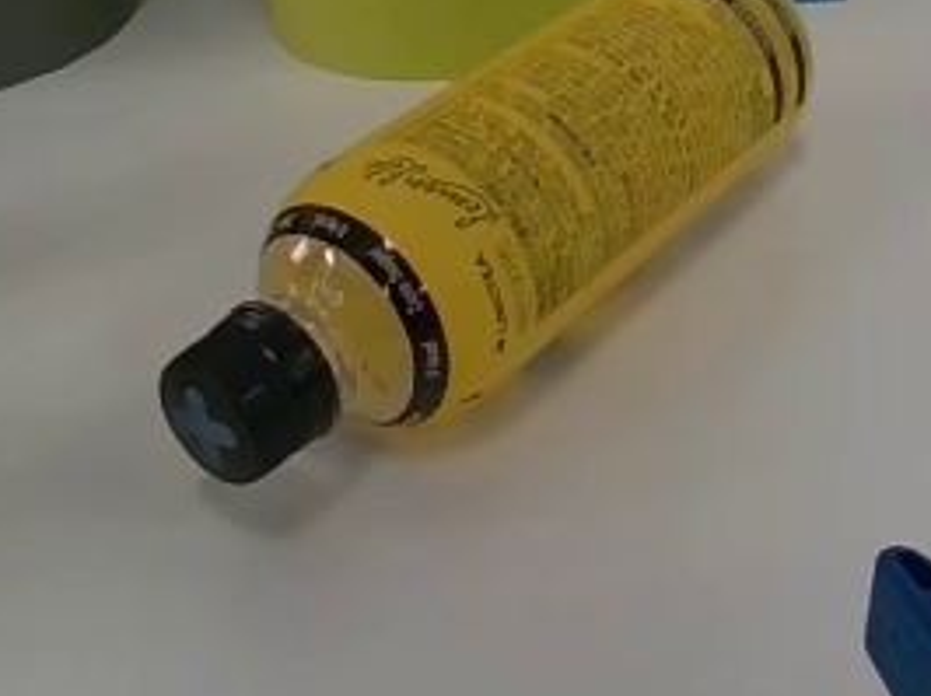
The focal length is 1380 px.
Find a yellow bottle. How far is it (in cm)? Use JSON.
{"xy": [442, 253], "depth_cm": 28.2}
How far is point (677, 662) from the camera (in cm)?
24.8
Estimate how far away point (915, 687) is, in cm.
13.6
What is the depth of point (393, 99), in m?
0.481
